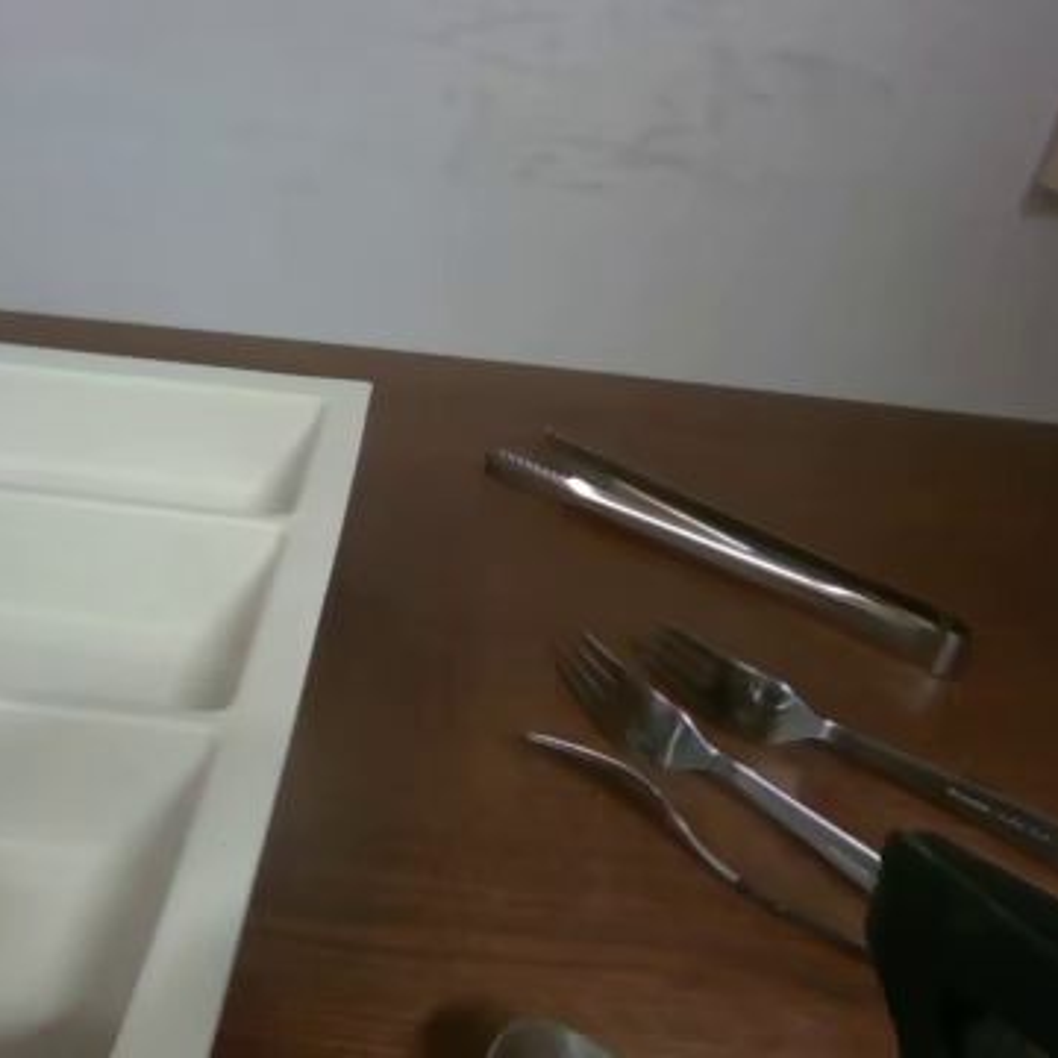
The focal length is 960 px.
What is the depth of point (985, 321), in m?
0.584
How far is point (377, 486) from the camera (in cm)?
46.8
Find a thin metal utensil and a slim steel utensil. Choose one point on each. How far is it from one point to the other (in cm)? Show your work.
Thin metal utensil: pixel (601, 762), depth ≈ 32.3 cm
Slim steel utensil: pixel (574, 474), depth ≈ 47.7 cm
Difference across the image ≈ 10.7 cm
Depth difference = 47.7 - 32.3 = 15.4 cm
Distance = sqrt(difference across the image^2 + depth difference^2) = sqrt(10.7^2 + 15.4^2) = 18.8 cm
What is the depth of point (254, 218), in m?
0.576
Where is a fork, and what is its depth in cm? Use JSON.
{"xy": [745, 700], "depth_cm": 34.4}
